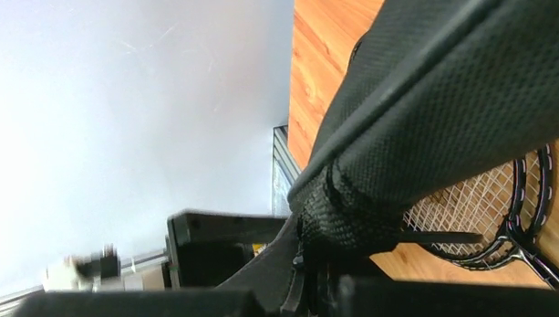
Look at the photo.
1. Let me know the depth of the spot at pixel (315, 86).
About 0.560 meters.
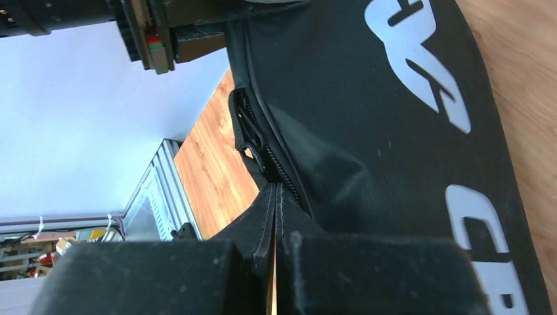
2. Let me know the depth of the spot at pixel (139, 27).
About 0.130 meters.
